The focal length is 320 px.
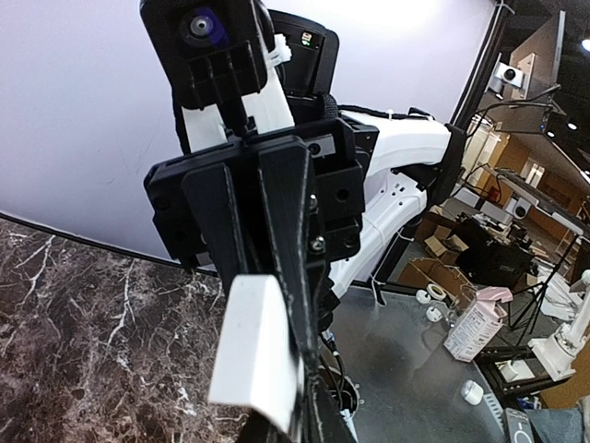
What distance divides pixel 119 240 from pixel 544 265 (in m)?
4.293

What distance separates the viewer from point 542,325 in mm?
2376

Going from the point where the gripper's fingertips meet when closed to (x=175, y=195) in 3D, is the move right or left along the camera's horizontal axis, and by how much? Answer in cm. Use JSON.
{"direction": "left", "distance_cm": 5.2}

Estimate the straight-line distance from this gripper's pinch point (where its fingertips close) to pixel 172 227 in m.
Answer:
0.092

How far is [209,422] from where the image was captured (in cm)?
32.7

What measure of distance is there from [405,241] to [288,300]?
0.637 m

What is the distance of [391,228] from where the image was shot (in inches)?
16.54

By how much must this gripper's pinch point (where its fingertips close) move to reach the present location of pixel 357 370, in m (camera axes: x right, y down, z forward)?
(0.114, 0.192, 0.388)

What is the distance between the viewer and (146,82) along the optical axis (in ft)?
1.534

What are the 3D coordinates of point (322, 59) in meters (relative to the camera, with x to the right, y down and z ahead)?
(0.024, -0.113, 0.198)

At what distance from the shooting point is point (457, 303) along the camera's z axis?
2.329ft

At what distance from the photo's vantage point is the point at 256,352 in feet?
0.204

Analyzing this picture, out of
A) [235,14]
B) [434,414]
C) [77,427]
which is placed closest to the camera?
[235,14]

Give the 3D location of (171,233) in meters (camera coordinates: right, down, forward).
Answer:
(-0.056, 0.005, 0.146)

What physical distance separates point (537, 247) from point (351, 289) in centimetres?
431.4

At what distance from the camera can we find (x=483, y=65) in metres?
0.484

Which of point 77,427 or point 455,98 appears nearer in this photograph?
point 77,427

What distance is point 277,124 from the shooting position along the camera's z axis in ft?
0.473

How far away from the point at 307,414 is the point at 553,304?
12.965 ft

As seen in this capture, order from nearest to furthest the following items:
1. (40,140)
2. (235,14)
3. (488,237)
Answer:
(235,14) < (40,140) < (488,237)

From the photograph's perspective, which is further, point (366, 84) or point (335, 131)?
point (366, 84)

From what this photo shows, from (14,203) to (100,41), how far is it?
407mm

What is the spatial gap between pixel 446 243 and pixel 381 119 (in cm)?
305.6

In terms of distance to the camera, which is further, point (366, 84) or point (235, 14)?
point (366, 84)

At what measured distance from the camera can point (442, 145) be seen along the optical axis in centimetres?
36.5

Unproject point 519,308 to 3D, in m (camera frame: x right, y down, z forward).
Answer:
(2.324, 0.860, 2.497)

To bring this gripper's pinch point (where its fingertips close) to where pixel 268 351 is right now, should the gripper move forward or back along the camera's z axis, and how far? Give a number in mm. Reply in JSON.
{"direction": "back", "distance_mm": 26}
